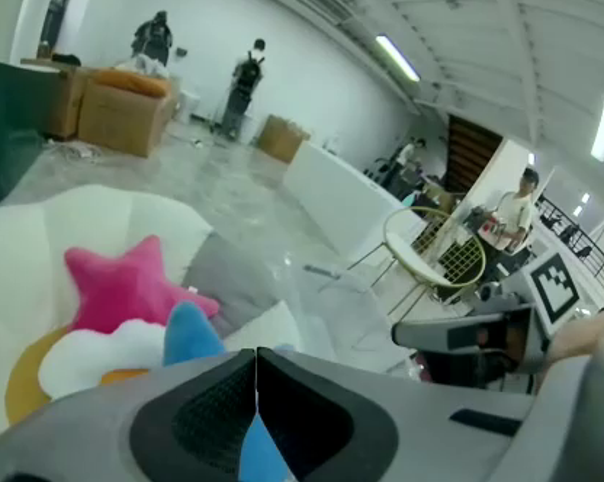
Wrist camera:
lens-to-blue star at (192,331) distance: 21 cm
the point at (217,240) distance from lens: 60 cm
straight-line distance the blue star at (192,331) to the point at (385,321): 77 cm
measured distance the point at (79,333) to the point at (137,103): 157 cm
the point at (307,121) → the point at (283,116) length: 53 cm
lens-to-point at (307,121) distance: 427 cm
the point at (79,333) observed depth: 22 cm
the point at (137,103) z-depth: 107 cm
